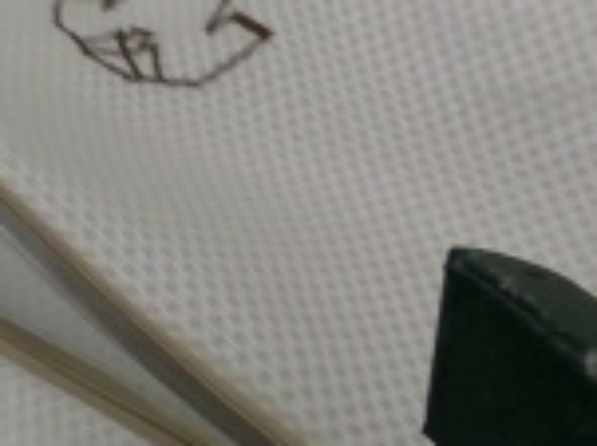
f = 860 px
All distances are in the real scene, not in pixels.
Euclidean pixel (373, 270)–pixel (81, 384) ... 2.5 inches.
deeper of pixel (345, 337) and pixel (290, 17) ... Pixel (290, 17).
distance camera to pixel (81, 384) ... 6.4 inches.
pixel (373, 270) depth from viewpoint ... 7.2 inches.
pixel (5, 57) distance to camera ... 8.2 inches.
pixel (231, 21) distance to camera ... 8.6 inches.
